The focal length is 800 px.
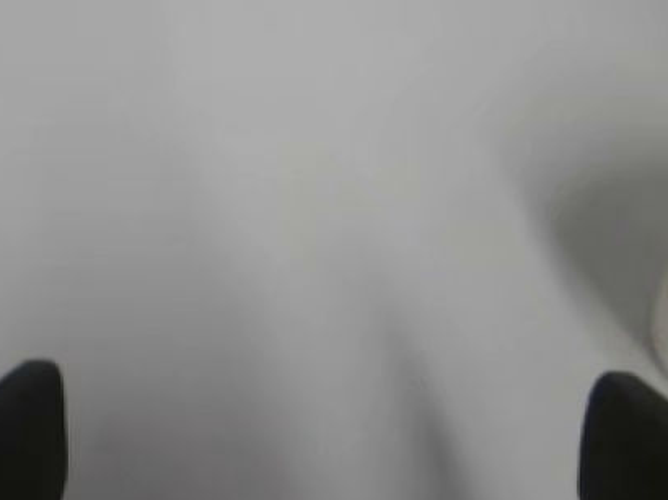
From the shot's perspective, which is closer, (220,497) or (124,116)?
(220,497)

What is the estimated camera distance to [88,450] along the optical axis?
0.223 m

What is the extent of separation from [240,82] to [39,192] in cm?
8.2

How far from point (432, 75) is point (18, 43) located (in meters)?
0.163

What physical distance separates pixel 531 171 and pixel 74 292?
15.3cm

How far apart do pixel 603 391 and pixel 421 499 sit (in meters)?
0.109

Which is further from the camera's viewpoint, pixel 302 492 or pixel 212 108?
pixel 212 108

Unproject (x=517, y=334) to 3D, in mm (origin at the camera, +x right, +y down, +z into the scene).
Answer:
(53, 24, 237)

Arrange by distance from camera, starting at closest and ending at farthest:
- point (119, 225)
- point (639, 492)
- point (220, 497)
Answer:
point (639, 492), point (220, 497), point (119, 225)

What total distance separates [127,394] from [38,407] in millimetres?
126

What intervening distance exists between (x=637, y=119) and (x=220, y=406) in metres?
0.170

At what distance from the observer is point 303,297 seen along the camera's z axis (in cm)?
24.5

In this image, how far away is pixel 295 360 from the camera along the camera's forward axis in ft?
0.770

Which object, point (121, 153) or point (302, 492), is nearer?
point (302, 492)

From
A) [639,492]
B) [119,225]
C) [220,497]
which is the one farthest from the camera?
[119,225]

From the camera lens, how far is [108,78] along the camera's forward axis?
298 millimetres

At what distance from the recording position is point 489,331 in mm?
238

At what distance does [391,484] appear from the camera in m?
0.215

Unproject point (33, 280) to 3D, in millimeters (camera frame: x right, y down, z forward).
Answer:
(-94, 10, 251)

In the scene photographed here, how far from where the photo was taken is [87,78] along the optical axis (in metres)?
0.299

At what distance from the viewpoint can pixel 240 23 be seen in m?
0.312

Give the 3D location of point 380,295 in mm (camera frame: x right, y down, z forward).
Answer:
(14, 14, 245)

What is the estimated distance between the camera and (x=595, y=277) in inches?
9.67
